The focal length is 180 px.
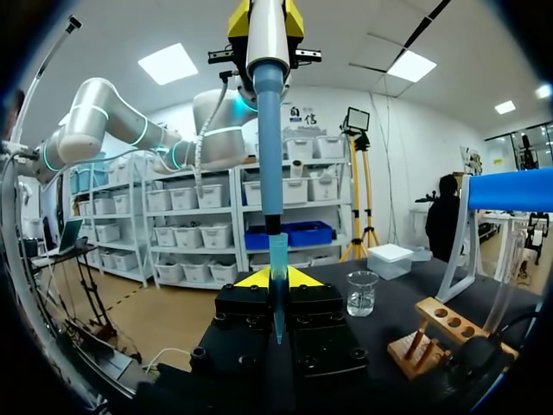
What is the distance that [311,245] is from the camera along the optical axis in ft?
5.609

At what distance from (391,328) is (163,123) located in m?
3.217

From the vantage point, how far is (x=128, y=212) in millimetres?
1744

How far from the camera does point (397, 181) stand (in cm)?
229.4

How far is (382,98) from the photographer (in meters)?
2.297

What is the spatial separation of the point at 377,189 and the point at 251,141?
183.3 centimetres

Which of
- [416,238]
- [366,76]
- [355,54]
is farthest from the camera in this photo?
[416,238]

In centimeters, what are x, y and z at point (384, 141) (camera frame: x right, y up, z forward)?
(154.8, 90.2, 229.4)

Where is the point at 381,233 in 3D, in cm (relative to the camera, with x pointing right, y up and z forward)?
(143.7, -43.8, 227.7)

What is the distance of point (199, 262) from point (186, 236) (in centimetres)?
46.6

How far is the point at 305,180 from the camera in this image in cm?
165.9

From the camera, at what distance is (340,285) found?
443 millimetres

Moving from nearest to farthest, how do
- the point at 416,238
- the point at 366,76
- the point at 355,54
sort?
the point at 355,54
the point at 366,76
the point at 416,238

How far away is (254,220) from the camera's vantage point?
228.7 cm

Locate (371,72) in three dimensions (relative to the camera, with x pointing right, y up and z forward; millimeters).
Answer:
(1236, 1760, 1779)

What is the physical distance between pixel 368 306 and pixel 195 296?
77.06 inches

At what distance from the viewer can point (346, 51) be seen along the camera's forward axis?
1.453 metres

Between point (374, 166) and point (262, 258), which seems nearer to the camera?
point (262, 258)

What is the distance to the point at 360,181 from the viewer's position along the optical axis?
2.245 meters

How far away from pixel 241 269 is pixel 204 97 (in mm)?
1716

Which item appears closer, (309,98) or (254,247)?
(254,247)

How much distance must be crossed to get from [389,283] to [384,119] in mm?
2758

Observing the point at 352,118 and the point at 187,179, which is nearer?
the point at 352,118
